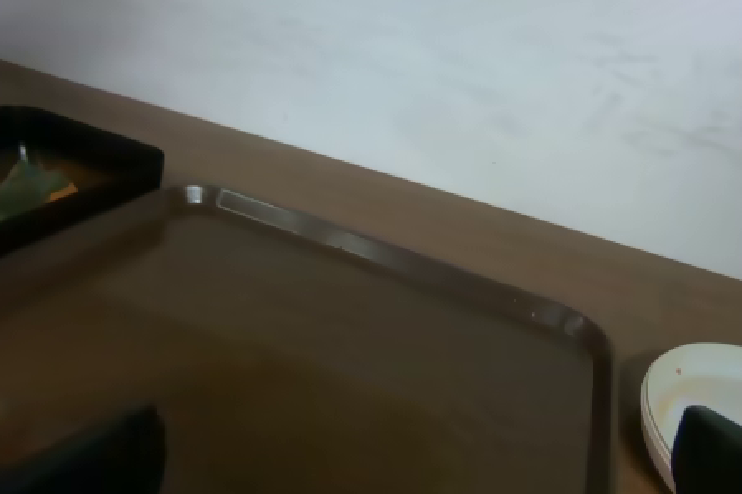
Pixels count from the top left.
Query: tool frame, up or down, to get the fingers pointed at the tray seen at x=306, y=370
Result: down
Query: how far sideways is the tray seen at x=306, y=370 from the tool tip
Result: 7.3 cm to the left
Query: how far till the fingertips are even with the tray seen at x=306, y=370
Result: 20.6 cm
